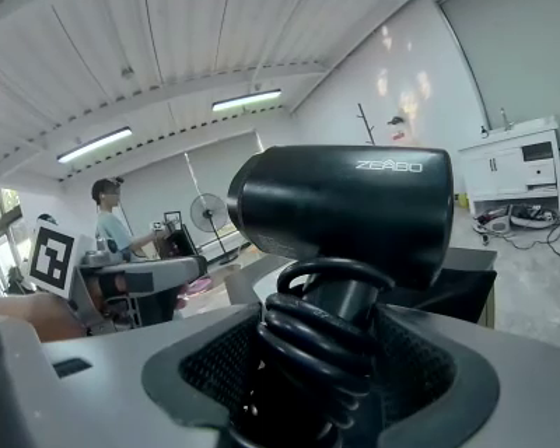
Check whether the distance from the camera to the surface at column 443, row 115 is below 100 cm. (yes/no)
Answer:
No
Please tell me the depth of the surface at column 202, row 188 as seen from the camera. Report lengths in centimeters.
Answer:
461 cm
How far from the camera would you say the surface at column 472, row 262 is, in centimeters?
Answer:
31 cm
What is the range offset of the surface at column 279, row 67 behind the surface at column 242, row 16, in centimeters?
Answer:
130 cm
